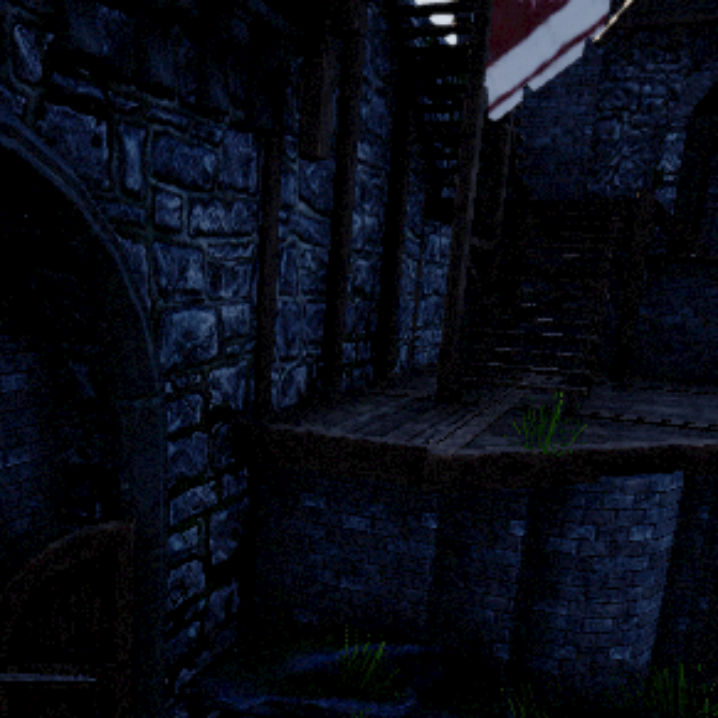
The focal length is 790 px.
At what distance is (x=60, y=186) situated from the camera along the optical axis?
5608 millimetres

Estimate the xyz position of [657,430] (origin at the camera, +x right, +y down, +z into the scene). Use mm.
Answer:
(3781, 1038, 10678)

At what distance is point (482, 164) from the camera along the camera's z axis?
18.6 meters

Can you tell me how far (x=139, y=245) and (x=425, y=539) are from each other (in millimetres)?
4502

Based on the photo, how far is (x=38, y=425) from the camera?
23.6 ft

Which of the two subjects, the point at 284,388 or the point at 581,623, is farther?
the point at 284,388

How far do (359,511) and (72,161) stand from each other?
5.01 m

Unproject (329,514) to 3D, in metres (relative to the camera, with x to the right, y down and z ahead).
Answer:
(-0.38, 1.91, 9.28)

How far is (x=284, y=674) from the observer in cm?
806

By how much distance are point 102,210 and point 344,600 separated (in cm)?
536

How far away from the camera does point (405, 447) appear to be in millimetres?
8310

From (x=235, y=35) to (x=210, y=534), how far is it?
16.4 ft

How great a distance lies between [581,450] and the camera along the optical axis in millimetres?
8851

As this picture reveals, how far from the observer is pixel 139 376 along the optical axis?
6.81m

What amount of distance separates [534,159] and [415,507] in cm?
1132

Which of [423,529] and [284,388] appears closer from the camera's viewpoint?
[423,529]

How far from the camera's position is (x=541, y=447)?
8781mm

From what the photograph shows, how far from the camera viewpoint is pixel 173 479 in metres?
7.78

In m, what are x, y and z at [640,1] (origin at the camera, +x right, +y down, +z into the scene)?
(5.18, -6.55, 17.09)

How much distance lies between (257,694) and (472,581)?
2.82m
